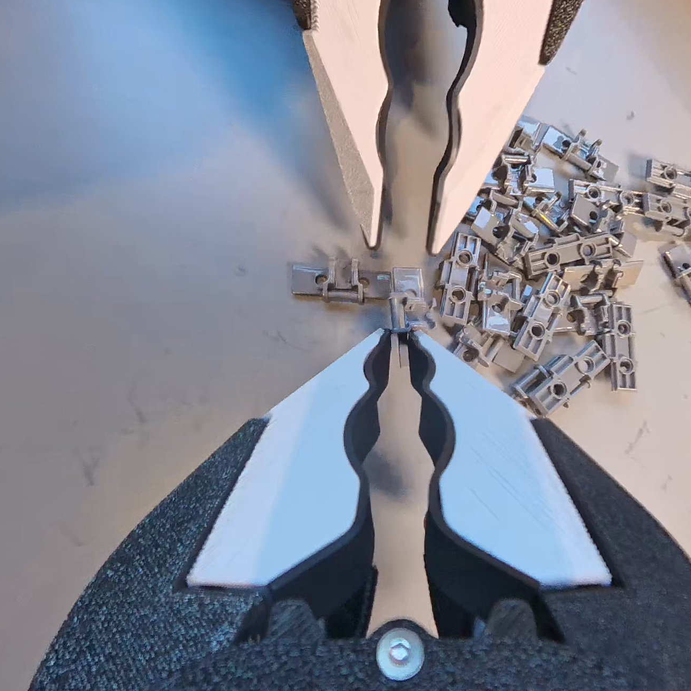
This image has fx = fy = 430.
[INFO] depth to point (416, 268): 16 centimetres
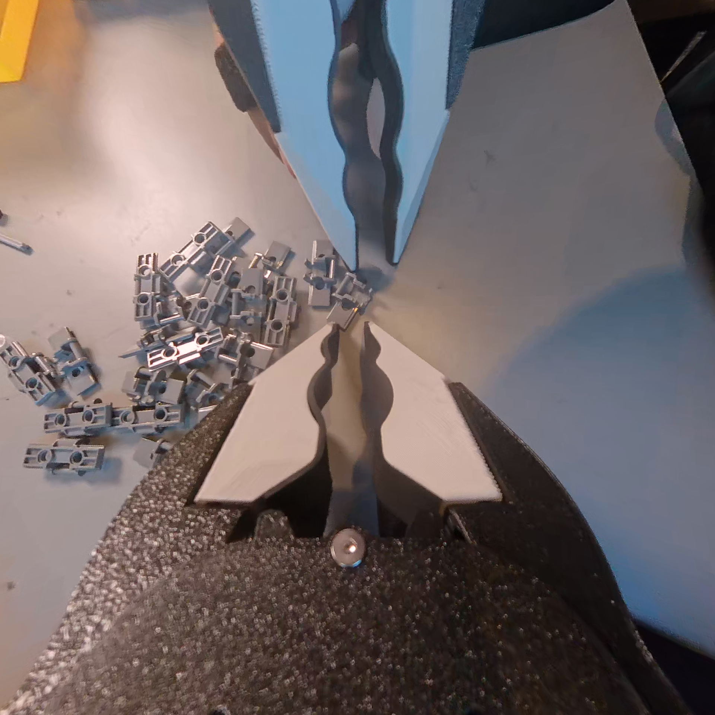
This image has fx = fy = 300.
[INFO] depth to point (317, 246): 17 centimetres
